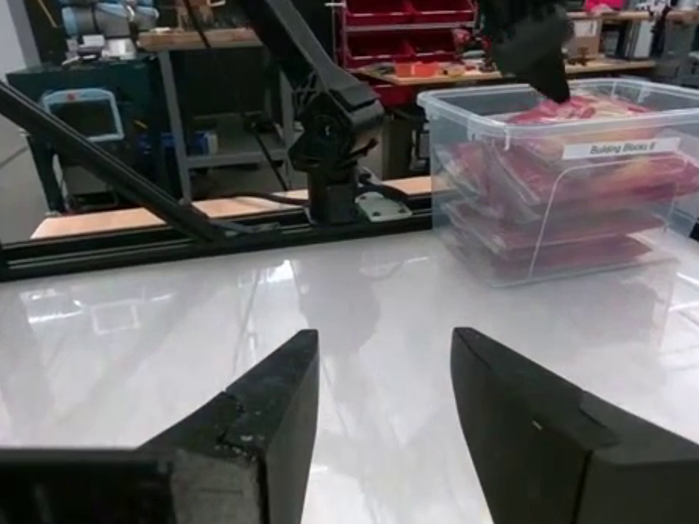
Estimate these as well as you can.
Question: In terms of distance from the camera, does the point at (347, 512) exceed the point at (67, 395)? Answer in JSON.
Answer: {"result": false}

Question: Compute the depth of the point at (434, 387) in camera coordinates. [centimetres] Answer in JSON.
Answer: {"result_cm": 32.7}

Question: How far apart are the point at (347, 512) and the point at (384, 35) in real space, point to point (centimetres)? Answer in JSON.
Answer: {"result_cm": 371.6}

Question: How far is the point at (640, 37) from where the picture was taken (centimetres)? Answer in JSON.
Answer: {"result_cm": 322.9}

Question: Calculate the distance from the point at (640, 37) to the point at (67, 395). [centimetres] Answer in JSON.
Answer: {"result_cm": 390.4}

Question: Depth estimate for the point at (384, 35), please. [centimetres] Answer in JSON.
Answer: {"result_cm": 351.7}

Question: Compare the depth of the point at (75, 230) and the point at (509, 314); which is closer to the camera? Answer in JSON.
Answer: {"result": "point at (509, 314)"}

